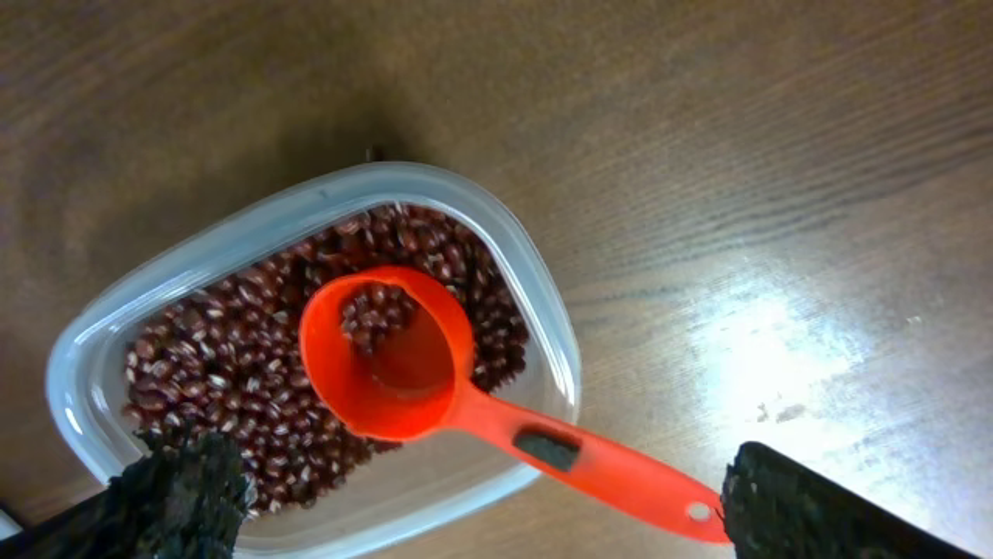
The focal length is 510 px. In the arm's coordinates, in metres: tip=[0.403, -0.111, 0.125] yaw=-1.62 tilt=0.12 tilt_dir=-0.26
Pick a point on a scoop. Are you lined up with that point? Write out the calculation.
Scoop: pixel (401, 395)
Where the gripper would land: (487, 295)
Offset right in the image ≈ -0.031 m
Offset up in the image ≈ -0.036 m
Image right, in the arm's axes = (cos(yaw), sin(yaw)) = (cos(-1.62), sin(-1.62)) = (-0.049, -0.999)
Image up, in the arm's axes = (-sin(yaw), cos(yaw)) = (0.999, -0.049)
Move = offset right × image right + offset up × image up = -0.031 × (-0.049, -0.999) + (-0.036) × (0.999, -0.049) = (-0.034, 0.033) m
Target = tip + move = (0.403, -0.111) + (-0.034, 0.033) = (0.369, -0.078) m
Length of the move = √((-0.034)² + 0.033²) = 0.047 m
Lined up (within 0.02 m)? 0.047 ≥ 0.02, so no
